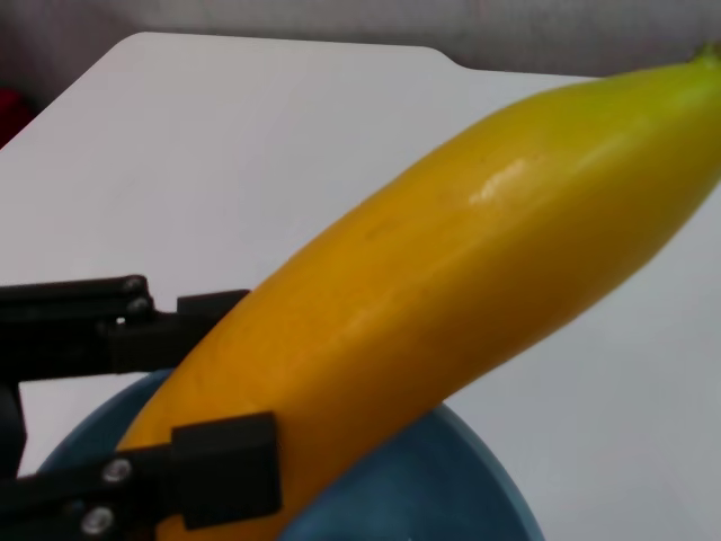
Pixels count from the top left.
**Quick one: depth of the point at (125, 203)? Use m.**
Approximately 0.495m

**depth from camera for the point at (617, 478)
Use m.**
Approximately 0.294m

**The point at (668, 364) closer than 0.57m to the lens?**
Yes

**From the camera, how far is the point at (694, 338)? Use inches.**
Approximately 12.8in

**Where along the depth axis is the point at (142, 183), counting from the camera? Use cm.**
Approximately 50.6cm

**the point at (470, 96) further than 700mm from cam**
No

